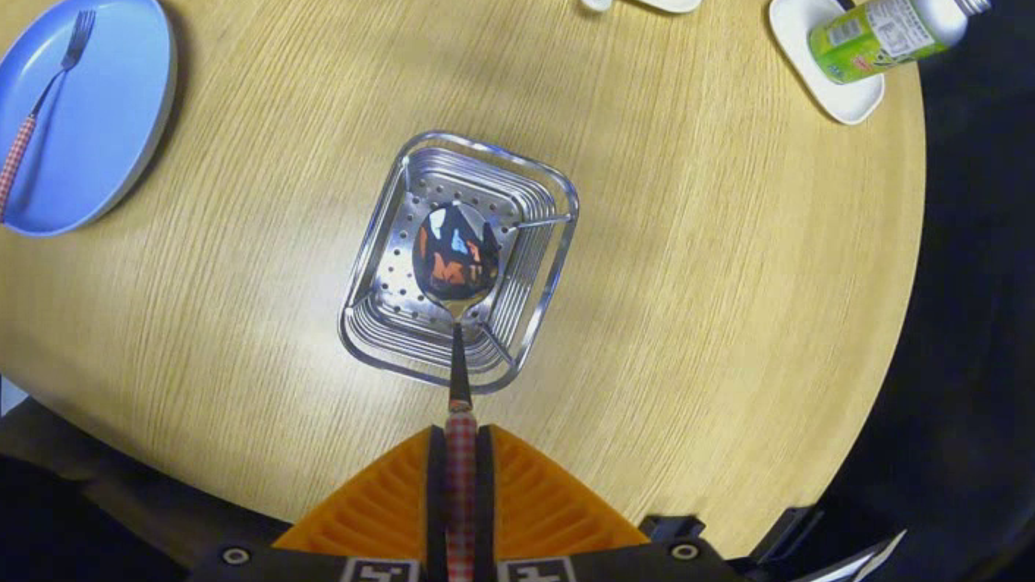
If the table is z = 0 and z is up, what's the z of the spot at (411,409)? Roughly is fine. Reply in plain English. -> Measured up from the table, the spot at (411,409) is at 0 cm.
